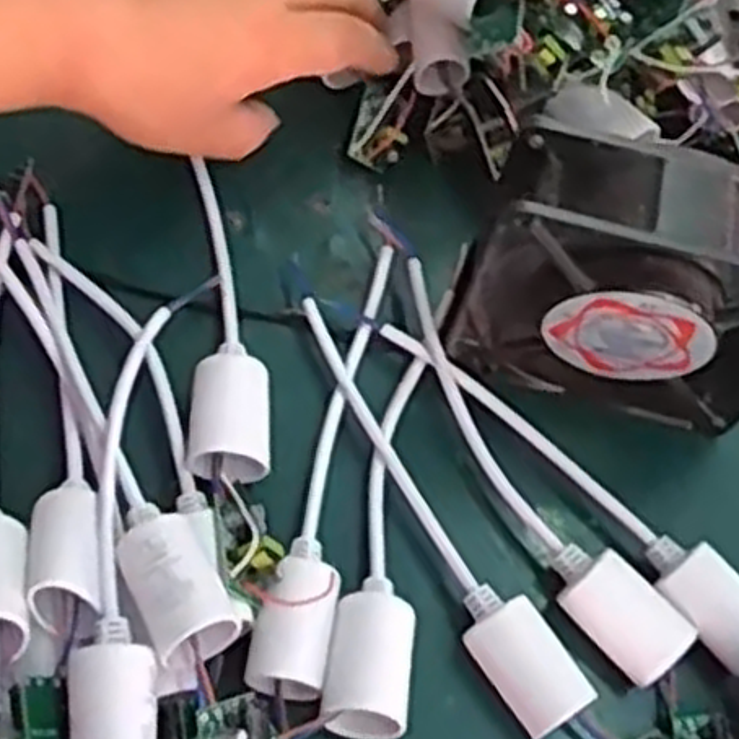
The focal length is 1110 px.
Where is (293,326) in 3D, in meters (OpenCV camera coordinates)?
(-0.031, -0.018, 0.459)

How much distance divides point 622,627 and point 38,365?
240 mm

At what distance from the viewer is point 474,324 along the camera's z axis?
1.429 feet

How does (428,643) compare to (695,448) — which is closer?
(428,643)

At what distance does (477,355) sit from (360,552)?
9.4cm

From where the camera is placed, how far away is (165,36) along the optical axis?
410 millimetres

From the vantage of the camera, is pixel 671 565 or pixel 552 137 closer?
pixel 552 137

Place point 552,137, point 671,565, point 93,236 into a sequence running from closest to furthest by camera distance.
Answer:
point 552,137
point 671,565
point 93,236

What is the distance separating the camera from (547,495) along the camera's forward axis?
0.445 meters

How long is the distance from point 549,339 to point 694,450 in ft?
0.317

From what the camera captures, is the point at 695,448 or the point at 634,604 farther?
the point at 695,448

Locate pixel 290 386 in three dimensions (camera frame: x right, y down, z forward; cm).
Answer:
(-3.2, 0.7, 44.5)

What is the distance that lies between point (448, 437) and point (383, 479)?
0.034m

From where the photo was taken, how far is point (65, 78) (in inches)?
15.89

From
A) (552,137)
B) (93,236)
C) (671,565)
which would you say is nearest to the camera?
(552,137)

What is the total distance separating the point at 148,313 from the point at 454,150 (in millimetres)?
155

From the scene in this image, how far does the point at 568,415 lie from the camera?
0.461 m

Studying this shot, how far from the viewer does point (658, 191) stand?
1.195 ft

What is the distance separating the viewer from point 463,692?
407mm

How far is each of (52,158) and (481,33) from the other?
0.623 feet

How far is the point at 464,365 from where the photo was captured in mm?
450

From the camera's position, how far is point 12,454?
0.402 meters

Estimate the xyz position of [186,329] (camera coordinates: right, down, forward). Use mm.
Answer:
(-74, -16, 446)
